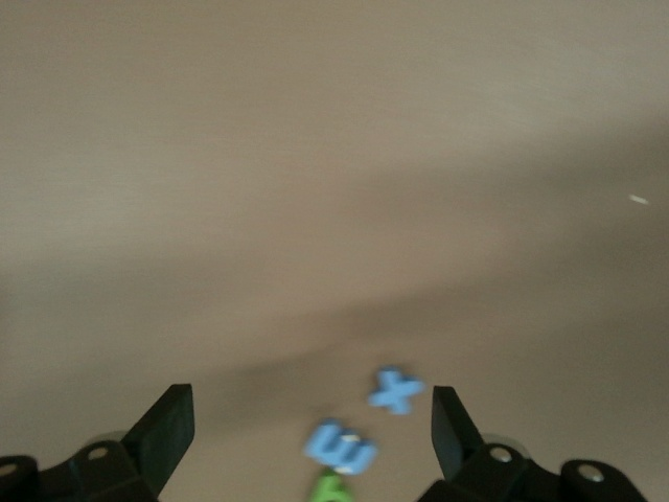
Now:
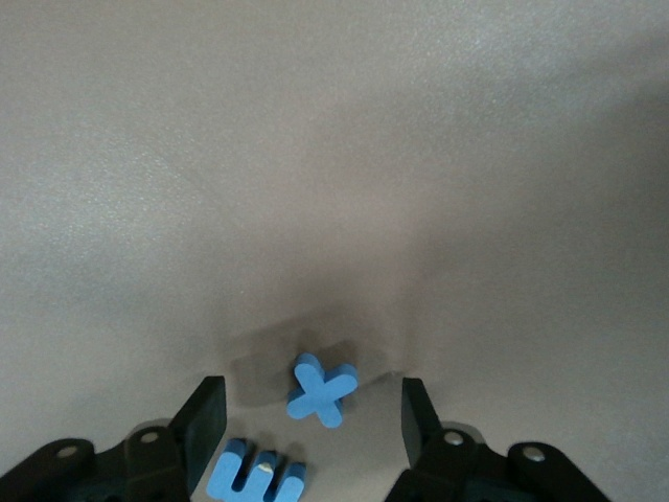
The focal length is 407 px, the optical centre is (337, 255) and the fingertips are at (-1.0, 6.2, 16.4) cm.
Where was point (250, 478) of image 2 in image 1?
[337, 444]
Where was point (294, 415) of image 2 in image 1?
[376, 403]
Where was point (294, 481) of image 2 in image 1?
[369, 449]
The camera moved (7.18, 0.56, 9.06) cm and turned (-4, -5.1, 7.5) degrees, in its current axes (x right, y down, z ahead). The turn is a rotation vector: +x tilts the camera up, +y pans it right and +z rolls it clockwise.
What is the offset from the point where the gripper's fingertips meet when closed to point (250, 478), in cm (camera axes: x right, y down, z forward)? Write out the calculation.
Same point in image 1: (337, 444)
Lens distortion: small
With the camera's turn undone = (337, 444) rotated by (4, 5.1, -7.5) degrees = (395, 408)
Parallax in x = 395 - 250 = 145 px
Pixels from centre = 395 - 337 = 58 px
Depth = (focal length * move right - pixels from centre * move ahead) / parallax = (407 * 7.18 - 58 * 9.06) / 145 = (2922.26 - 525.48) / 145 = 2396.78 / 145 = 16.5 cm
Right of the camera = (x - centre x) * depth / focal length = (250 - 337) * 16.5 / 407 = -3.5 cm
Down from the camera = (y - centre y) * depth / focal length = (478 - 255) * 16.5 / 407 = 9.0 cm
Offset = (right, down, depth) - fingertips = (-3.5, 9.0, 16.5) - (-1.0, 6.2, 16.4) = (-2.5, 2.8, 0.1) cm
If I closed now, would that point be between the fingertips? no
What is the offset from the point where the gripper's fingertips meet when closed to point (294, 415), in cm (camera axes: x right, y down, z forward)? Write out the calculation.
Same point in image 1: (376, 403)
Lens distortion: small
With the camera's turn undone = (376, 403) rotated by (4, 5.1, -7.5) degrees = (429, 365)
Parallax in x = 429 - 294 = 135 px
Pixels from centre = 429 - 337 = 92 px
Depth = (focal length * move right - pixels from centre * move ahead) / parallax = (407 * 7.18 - 92 * 9.06) / 135 = (2922.26 - 833.52) / 135 = 2088.74 / 135 = 15.5 cm
Right of the camera = (x - centre x) * depth / focal length = (294 - 337) * 15.5 / 407 = -1.6 cm
Down from the camera = (y - centre y) * depth / focal length = (415 - 255) * 15.5 / 407 = 6.1 cm
Offset = (right, down, depth) - fingertips = (-1.6, 6.1, 15.5) - (-1.0, 6.2, 16.4) = (-0.6, -0.1, -0.9) cm
If I closed now, would that point be between the fingertips? yes
